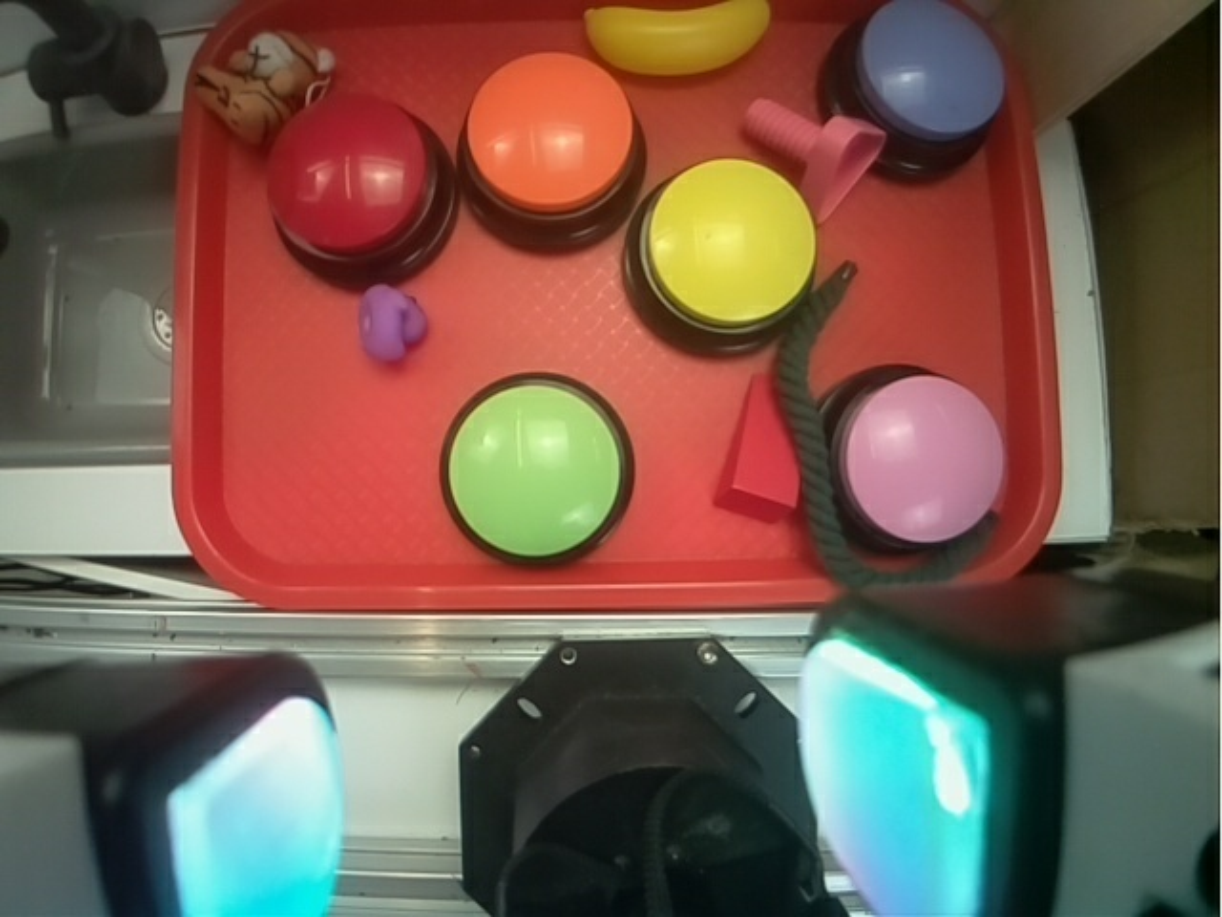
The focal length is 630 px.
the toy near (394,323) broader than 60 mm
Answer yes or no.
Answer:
no
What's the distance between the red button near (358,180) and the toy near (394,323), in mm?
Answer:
about 60 mm
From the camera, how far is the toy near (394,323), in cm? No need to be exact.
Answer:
about 27 cm
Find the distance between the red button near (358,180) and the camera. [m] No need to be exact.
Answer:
about 0.25 m
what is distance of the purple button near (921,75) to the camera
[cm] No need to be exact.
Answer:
about 27 cm
